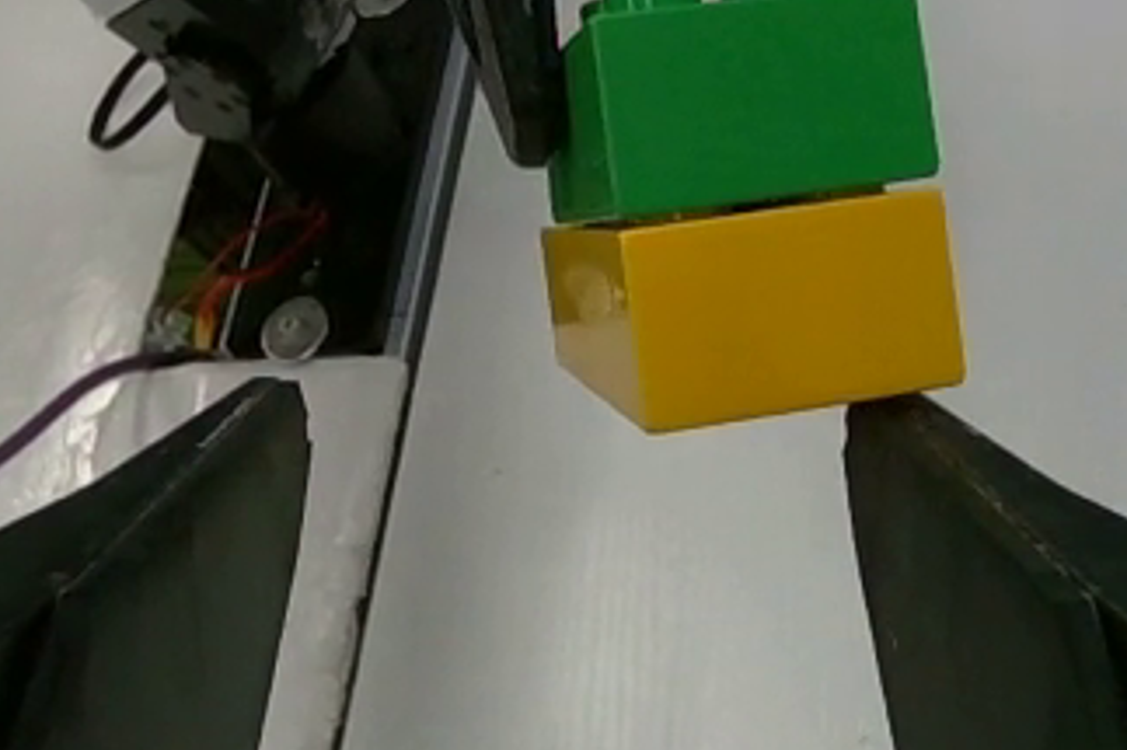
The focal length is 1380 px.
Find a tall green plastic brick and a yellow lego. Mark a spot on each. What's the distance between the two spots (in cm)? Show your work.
Tall green plastic brick: pixel (765, 95), depth: about 12.8 cm
Yellow lego: pixel (811, 305), depth: about 12.7 cm
Difference across the image: about 2.0 cm
Depth difference = 12.8 - 12.7 = 0.1 cm
Distance = sqrt(difference across the image^2 + depth difference^2) = sqrt(2.0^2 + 0.1^2) = 2.0 cm
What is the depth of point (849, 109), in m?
0.129
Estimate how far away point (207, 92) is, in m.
0.498
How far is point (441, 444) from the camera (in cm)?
50.5
